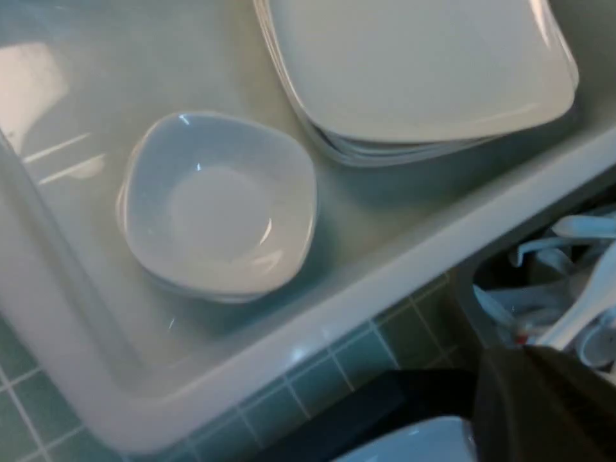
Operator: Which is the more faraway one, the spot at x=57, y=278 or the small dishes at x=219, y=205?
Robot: The farther one is the small dishes at x=219, y=205.
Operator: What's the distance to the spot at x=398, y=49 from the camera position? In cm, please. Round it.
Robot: Roughly 44 centimetres.
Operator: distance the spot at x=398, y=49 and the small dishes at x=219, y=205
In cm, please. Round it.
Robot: ~18 centimetres
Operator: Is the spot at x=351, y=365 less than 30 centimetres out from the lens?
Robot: No.
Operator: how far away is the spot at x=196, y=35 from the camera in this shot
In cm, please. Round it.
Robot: 46 centimetres.
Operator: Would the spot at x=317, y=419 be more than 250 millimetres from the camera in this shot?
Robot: Yes.
